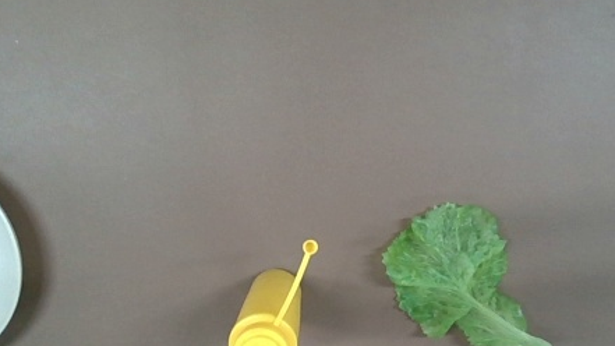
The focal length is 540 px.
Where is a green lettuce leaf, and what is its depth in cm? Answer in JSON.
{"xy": [446, 262], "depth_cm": 48.7}
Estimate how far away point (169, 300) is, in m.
0.506
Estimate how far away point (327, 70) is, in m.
0.468
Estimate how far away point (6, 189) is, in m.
0.479
